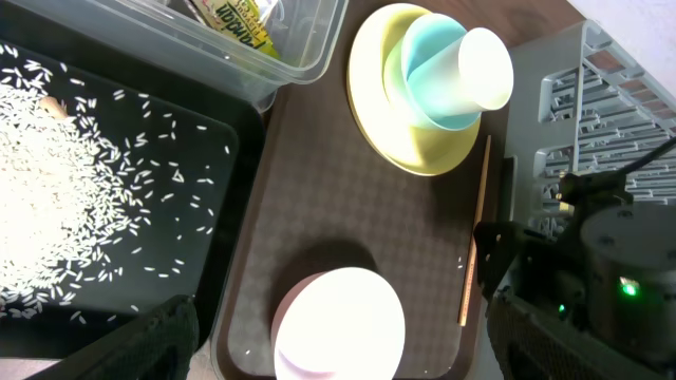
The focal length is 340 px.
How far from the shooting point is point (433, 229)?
38.9 centimetres

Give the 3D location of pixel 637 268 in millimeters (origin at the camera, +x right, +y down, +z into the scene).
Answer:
(139, 36, 159)

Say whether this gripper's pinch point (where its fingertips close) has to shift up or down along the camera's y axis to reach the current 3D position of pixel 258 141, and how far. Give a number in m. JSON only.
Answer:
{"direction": "up", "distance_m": 0.073}

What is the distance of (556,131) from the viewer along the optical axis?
0.394 m

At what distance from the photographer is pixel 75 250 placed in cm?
22.9

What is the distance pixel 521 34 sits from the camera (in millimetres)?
504

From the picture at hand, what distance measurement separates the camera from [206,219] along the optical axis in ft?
0.888

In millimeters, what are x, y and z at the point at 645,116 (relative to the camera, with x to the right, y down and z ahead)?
(470, -115, 523)

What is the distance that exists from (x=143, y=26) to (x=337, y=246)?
22.7 cm

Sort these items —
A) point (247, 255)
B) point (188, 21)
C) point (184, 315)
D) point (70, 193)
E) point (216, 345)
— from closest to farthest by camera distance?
point (184, 315) → point (188, 21) → point (70, 193) → point (216, 345) → point (247, 255)

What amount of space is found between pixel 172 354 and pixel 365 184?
0.274 meters

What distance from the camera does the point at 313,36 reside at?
22.5cm

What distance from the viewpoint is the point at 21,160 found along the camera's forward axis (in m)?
0.218

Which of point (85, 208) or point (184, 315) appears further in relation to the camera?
point (85, 208)

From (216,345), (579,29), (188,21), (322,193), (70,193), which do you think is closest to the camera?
(188,21)

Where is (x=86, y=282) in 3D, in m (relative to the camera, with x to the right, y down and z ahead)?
(-0.174, 0.062, 0.231)

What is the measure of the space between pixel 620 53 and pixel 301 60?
45.6cm

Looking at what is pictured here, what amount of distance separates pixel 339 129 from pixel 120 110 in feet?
0.595

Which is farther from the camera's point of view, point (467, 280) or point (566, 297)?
point (467, 280)

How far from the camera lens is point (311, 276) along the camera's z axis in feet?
0.982

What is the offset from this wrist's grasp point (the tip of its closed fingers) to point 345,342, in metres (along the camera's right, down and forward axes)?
(0.006, 0.108, 0.224)

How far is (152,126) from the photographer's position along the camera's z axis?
0.840 ft

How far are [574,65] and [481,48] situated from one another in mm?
171

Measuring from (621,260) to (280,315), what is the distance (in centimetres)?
22.7

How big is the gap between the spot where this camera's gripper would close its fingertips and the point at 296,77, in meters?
0.154

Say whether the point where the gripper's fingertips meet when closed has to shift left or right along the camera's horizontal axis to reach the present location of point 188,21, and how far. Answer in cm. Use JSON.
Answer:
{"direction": "left", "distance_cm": 7.7}
